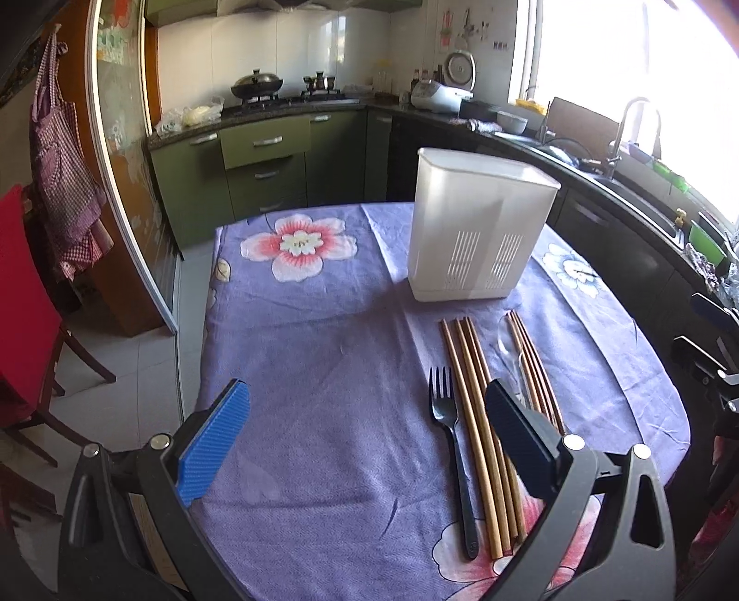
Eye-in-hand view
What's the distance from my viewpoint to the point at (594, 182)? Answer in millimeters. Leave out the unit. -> 601
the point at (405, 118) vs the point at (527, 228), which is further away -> point at (405, 118)
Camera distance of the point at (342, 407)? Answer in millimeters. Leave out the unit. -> 228
